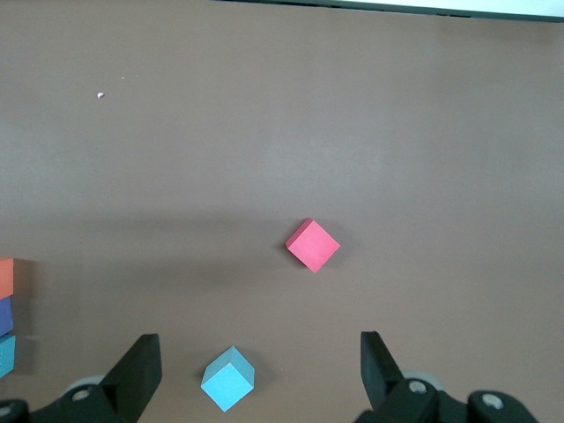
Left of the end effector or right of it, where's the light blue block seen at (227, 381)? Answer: left
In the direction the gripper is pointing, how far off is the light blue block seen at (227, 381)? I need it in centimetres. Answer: 34.7 centimetres
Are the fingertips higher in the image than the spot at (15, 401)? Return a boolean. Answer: true
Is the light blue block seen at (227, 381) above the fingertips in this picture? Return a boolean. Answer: false
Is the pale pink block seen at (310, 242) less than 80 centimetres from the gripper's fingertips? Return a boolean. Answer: true
